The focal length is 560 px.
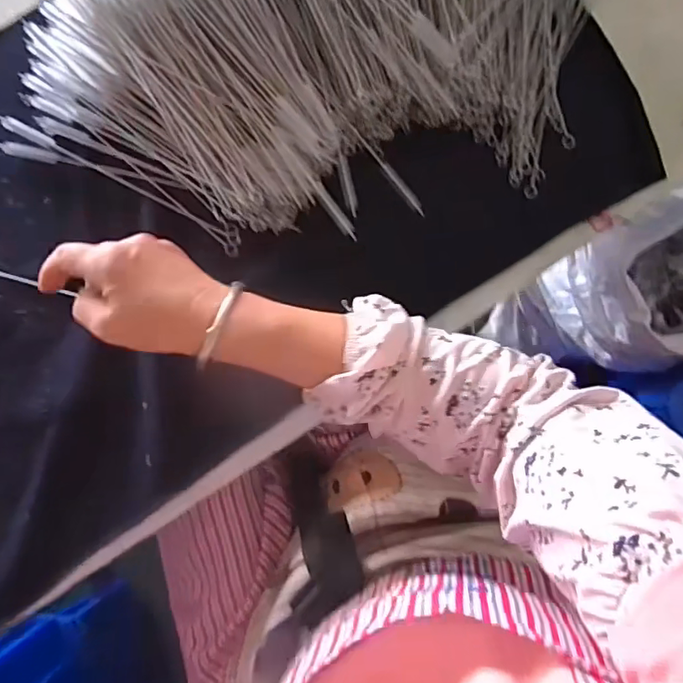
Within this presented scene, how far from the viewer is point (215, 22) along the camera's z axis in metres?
0.431

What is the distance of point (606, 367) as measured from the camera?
848mm

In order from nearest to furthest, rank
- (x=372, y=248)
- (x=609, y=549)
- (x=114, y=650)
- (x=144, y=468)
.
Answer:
(x=609, y=549)
(x=144, y=468)
(x=372, y=248)
(x=114, y=650)

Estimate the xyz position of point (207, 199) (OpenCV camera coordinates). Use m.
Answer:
(-0.114, -0.122, 0.460)

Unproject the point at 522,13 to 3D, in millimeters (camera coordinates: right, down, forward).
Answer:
(164, -298, 471)

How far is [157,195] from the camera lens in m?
0.472

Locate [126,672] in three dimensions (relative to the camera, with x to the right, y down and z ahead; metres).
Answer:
(-0.308, 0.460, 0.875)

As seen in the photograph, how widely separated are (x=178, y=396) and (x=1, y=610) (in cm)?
18.6

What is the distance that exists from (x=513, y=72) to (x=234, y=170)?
0.873 feet

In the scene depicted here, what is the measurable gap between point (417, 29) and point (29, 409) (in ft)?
1.453

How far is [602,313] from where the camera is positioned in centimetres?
74.5

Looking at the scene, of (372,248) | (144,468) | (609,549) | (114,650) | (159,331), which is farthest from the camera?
(114,650)

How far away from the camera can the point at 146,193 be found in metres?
0.471

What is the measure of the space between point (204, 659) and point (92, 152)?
1.416 ft

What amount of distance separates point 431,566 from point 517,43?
1.424ft

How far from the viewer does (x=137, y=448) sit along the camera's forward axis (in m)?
0.448

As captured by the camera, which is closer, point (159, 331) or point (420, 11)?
point (159, 331)

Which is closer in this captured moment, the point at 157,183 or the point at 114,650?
the point at 157,183

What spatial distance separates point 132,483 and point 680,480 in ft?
1.188

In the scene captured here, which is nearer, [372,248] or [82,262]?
[82,262]

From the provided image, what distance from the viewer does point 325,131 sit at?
0.445 meters

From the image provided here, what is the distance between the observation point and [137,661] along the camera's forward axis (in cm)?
89.4

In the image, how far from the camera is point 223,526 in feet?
1.653
